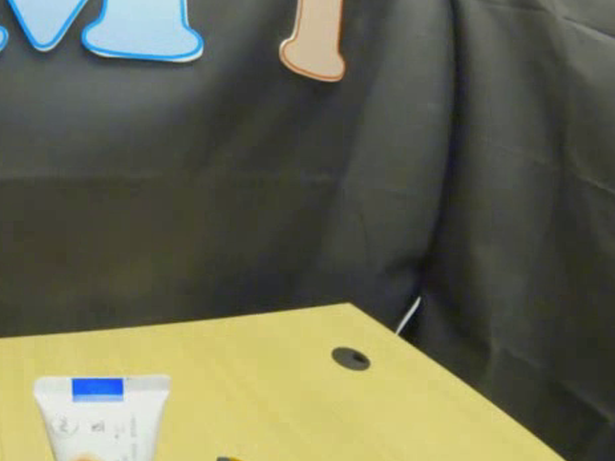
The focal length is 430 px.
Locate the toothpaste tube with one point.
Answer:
(94,459)

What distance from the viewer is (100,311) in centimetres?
59.0

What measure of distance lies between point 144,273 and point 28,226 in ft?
0.656

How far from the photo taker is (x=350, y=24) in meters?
0.722

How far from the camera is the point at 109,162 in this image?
0.546m

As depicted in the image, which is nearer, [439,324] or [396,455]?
[396,455]

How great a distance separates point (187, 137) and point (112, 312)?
33.6 cm

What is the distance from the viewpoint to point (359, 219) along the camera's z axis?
87.3cm

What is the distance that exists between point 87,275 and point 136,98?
1.018 feet

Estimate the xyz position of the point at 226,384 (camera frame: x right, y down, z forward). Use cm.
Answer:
(-8.0, 18.8, 42.7)

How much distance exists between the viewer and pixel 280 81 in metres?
0.681

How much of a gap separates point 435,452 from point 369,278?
1.833 feet

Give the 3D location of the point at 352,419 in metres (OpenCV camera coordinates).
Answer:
(0.065, 0.226, 0.431)

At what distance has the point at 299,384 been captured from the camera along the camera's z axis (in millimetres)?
468

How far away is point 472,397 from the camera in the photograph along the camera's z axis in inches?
21.29

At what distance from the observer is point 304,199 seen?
77.6 cm

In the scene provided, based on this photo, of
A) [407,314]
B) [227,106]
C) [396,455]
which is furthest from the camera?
[407,314]

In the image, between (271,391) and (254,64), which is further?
(254,64)
